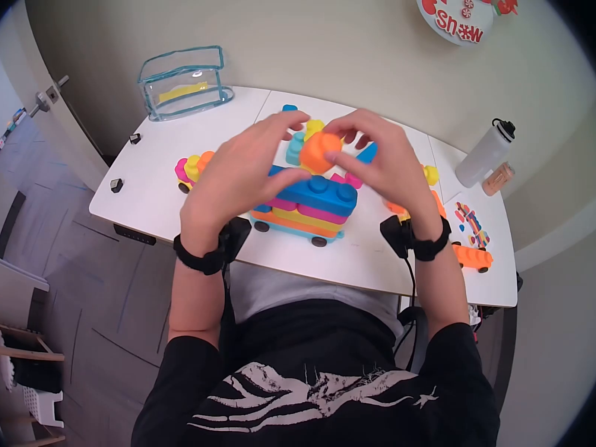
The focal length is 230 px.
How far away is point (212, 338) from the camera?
317 millimetres

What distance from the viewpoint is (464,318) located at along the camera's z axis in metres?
0.291

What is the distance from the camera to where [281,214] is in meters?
0.424

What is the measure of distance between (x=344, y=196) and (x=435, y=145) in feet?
2.040

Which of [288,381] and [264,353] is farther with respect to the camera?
[264,353]

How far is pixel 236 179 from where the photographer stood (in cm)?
21.1

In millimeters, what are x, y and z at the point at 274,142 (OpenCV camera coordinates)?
(-22, -80, 216)

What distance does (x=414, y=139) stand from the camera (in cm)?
71.9

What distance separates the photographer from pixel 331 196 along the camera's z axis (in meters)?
0.348

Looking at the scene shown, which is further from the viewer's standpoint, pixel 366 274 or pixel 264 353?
pixel 366 274

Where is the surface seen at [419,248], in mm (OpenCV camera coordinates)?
(168, 33, 282)

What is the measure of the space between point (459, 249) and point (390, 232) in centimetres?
32.9

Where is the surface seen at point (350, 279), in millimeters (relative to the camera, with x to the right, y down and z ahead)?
(115, 120, 479)

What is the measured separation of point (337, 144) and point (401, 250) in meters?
0.191

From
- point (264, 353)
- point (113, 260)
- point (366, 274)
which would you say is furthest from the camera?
point (113, 260)

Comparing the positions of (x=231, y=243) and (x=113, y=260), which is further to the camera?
(x=113, y=260)

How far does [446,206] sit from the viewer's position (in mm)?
590

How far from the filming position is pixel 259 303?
1.555 feet

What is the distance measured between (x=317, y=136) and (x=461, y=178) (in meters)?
0.666

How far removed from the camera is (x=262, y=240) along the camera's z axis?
18.74 inches

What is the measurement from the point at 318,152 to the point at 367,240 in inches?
11.61

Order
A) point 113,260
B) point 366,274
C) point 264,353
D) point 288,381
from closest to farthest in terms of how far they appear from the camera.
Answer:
point 288,381, point 264,353, point 366,274, point 113,260

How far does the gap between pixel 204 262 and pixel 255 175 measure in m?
0.121
